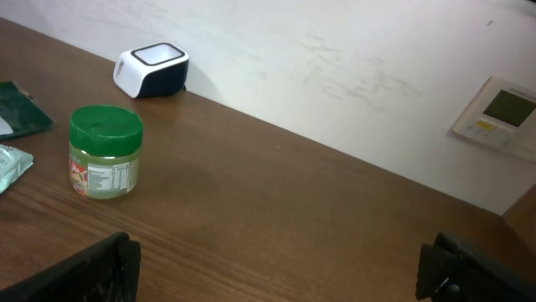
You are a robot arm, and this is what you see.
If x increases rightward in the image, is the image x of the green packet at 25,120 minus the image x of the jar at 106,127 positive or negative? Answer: negative
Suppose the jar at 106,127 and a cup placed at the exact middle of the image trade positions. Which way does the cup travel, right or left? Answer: left
